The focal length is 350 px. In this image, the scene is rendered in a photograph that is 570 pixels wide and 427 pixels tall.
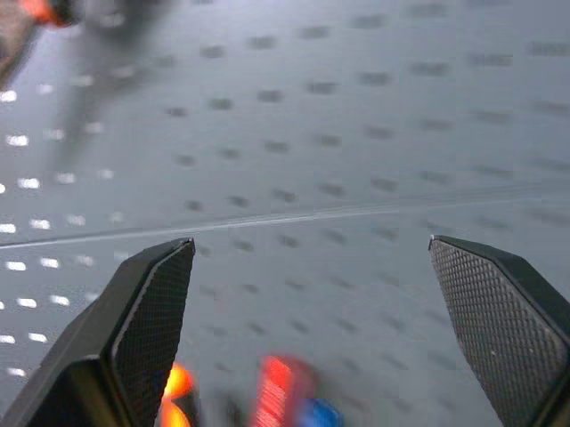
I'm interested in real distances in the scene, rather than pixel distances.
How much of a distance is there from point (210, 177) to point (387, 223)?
0.11 meters

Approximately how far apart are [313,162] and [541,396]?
0.16m

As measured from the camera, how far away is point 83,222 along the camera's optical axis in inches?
9.29

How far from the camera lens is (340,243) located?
0.712ft

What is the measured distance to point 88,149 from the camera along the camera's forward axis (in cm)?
21.8

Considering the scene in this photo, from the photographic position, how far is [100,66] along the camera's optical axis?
200mm

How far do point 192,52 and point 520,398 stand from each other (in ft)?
0.67

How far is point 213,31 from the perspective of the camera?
0.19m

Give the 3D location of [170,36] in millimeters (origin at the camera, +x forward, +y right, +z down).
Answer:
(191, -63, -99)

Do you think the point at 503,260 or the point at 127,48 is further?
the point at 127,48

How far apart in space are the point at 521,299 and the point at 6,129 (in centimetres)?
27.9

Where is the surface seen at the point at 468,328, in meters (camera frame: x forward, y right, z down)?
(0.084, 0.044, 0.028)

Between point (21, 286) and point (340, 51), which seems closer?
point (340, 51)

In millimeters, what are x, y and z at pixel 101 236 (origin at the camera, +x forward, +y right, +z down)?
(238, -125, 15)

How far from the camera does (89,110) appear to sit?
0.21 m

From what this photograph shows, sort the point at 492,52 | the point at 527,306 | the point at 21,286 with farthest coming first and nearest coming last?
the point at 21,286 > the point at 492,52 > the point at 527,306

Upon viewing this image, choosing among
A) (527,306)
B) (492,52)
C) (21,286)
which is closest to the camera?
(527,306)

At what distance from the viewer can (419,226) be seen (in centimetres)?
20.9

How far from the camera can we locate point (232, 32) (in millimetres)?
188

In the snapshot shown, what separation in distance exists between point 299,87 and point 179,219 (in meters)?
0.11

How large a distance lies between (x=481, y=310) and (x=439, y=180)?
0.445 ft

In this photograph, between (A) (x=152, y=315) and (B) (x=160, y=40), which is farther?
(B) (x=160, y=40)

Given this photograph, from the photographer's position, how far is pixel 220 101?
7.88 inches
